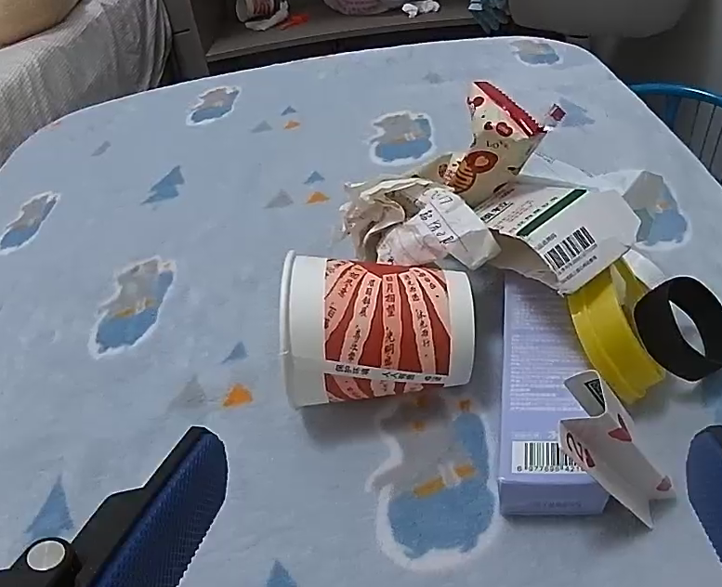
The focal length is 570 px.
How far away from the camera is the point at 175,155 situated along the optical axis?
492 millimetres

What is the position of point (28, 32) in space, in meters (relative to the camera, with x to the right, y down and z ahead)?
(-0.662, -0.486, 0.881)

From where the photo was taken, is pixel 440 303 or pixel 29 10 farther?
pixel 29 10

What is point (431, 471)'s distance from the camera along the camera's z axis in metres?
0.237

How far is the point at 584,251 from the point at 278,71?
0.493 metres

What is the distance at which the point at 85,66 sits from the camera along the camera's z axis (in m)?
0.949

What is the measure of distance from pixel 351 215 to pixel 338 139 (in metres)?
0.194

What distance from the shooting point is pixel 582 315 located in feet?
0.703

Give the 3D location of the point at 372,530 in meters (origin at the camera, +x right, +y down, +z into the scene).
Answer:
(0.002, 0.097, 0.221)

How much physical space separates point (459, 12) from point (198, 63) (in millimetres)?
588

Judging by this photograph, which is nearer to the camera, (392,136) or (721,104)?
(392,136)

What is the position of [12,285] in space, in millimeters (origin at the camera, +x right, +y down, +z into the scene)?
(-276, -5, 389)

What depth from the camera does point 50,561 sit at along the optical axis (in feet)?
0.231

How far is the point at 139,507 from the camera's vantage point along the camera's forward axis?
0.087 meters

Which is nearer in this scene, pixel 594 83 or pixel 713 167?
pixel 594 83

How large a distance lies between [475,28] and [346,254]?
99.0cm

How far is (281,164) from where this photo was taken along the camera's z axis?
1.461 feet

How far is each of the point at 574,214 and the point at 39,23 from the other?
1.091m

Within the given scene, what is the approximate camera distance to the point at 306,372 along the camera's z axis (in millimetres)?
232

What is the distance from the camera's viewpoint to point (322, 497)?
0.773ft

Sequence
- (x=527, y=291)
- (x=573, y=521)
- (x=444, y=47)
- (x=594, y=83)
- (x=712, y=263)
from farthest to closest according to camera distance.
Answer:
1. (x=444, y=47)
2. (x=594, y=83)
3. (x=712, y=263)
4. (x=527, y=291)
5. (x=573, y=521)

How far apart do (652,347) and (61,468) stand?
0.975ft

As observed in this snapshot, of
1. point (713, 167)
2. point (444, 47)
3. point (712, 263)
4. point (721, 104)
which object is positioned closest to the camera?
point (712, 263)
